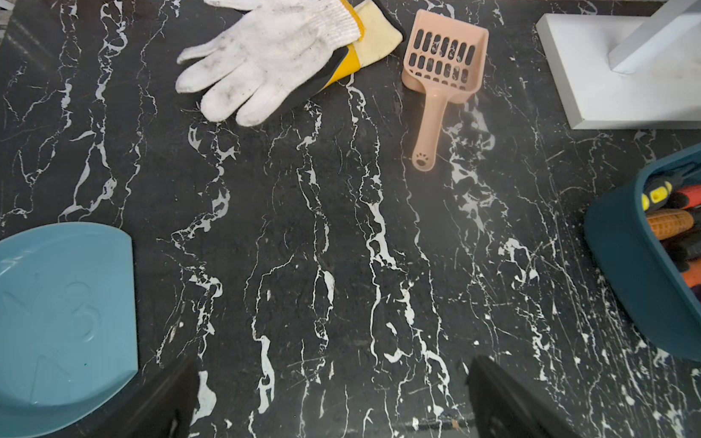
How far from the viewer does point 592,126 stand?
1.106 ft

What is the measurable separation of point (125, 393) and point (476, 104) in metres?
0.425

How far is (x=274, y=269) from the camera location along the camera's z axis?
25.7 cm

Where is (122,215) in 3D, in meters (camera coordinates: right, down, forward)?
(-0.213, -0.003, 0.256)

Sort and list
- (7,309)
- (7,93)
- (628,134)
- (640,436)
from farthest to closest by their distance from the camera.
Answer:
(628,134) → (7,93) → (640,436) → (7,309)

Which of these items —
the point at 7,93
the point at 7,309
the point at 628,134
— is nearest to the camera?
the point at 7,309

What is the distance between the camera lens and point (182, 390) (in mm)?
89

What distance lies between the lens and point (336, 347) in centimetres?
24.4

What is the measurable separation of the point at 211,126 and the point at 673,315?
0.433 meters

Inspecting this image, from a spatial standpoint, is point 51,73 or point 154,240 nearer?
point 154,240

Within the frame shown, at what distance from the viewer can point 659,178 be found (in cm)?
26.6

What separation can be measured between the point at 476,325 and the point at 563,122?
0.820ft

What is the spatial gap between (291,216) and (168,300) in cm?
12.5

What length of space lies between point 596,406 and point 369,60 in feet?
1.235

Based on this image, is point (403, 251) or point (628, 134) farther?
point (628, 134)

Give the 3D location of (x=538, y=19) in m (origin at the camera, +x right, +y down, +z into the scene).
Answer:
(0.252, -0.252, 0.391)

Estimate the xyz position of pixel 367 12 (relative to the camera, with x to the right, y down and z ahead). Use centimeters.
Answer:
(1.9, -22.8, 33.2)

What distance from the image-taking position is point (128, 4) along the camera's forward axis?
329 millimetres

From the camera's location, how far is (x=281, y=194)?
0.278m

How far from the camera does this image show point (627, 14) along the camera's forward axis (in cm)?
41.7

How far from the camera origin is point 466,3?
38.3 cm

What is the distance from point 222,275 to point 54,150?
211 mm

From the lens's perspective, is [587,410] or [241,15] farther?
[241,15]
